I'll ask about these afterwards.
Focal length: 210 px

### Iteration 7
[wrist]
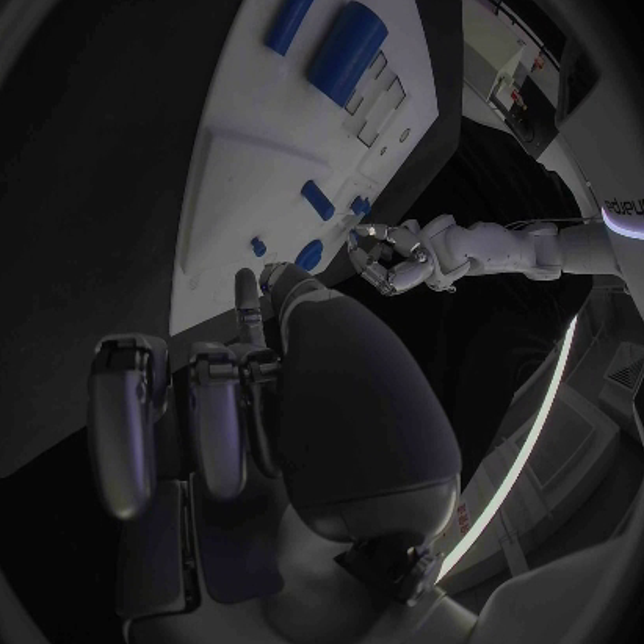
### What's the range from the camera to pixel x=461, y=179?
approximately 966 mm

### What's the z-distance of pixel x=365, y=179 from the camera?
approximately 296 mm

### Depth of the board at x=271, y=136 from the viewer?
approximately 137 mm

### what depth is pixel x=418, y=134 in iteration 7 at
approximately 298 mm

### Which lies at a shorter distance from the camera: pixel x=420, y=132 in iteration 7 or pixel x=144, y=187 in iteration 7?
pixel x=144, y=187 in iteration 7


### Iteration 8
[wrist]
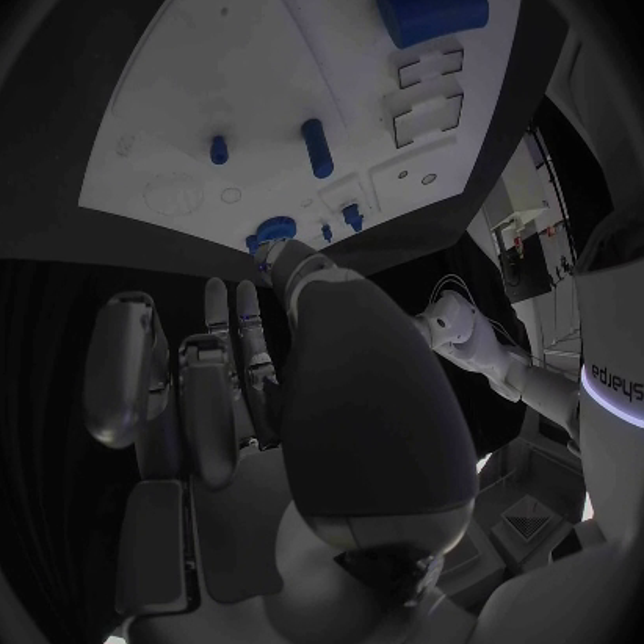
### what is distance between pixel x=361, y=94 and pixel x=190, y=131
approximately 129 mm

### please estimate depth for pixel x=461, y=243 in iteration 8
approximately 1193 mm


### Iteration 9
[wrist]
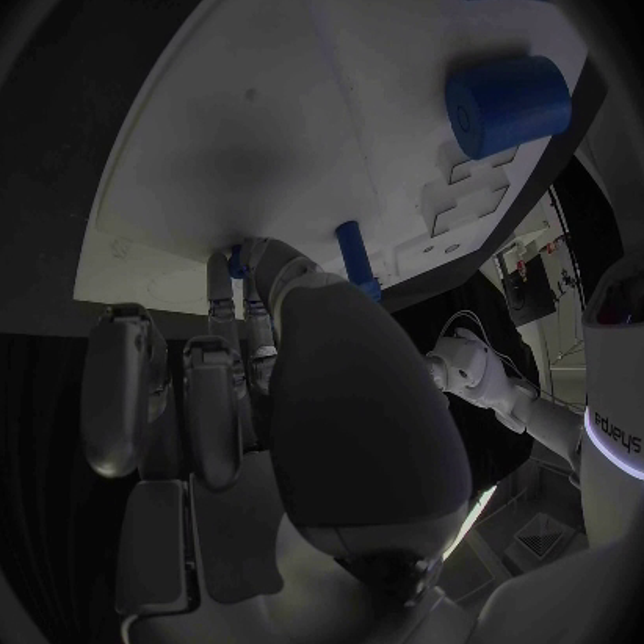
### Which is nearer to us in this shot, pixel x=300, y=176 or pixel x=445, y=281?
pixel x=300, y=176

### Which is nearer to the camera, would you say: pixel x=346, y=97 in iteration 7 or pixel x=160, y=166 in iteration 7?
pixel x=160, y=166 in iteration 7


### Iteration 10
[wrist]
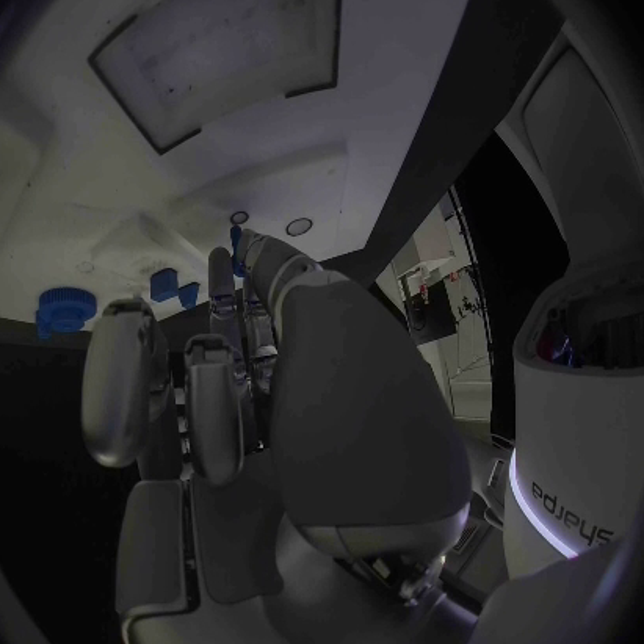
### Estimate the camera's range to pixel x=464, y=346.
approximately 3538 mm


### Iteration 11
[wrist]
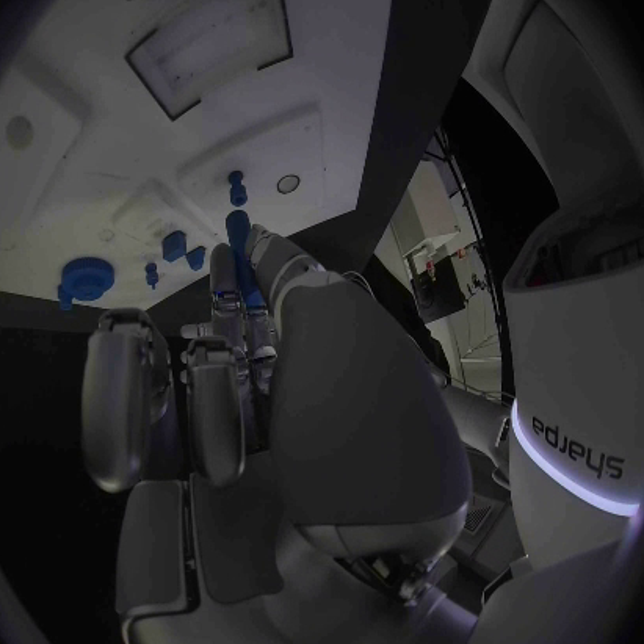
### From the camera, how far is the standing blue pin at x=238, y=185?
approximately 136 mm


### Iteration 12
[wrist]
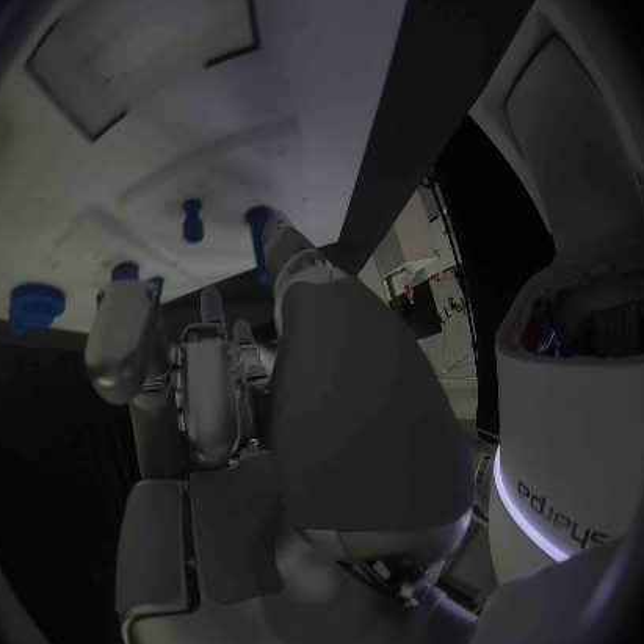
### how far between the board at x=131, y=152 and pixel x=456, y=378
approximately 4666 mm

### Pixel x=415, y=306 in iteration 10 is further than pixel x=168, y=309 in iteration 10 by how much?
approximately 1553 mm

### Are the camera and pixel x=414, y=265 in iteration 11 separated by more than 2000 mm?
no

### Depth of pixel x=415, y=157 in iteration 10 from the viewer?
approximately 134 mm

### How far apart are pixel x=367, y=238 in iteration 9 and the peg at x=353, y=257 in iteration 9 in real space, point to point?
approximately 40 mm

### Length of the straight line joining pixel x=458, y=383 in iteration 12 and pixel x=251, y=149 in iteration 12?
approximately 4641 mm

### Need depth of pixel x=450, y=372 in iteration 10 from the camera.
approximately 3750 mm

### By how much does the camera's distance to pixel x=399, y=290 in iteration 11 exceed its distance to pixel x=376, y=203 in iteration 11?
approximately 1136 mm

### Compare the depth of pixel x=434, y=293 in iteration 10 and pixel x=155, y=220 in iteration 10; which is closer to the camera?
pixel x=155, y=220 in iteration 10

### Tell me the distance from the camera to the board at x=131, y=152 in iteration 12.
approximately 61 mm

